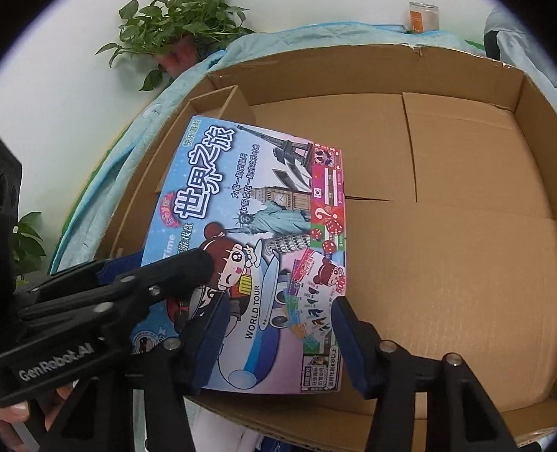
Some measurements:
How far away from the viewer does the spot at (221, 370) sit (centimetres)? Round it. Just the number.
11

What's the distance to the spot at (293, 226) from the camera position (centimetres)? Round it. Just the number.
15

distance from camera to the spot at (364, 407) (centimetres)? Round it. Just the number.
13

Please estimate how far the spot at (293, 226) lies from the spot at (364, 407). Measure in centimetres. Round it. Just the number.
14

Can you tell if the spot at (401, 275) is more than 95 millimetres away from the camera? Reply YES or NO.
YES

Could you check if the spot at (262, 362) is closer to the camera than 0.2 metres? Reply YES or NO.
YES

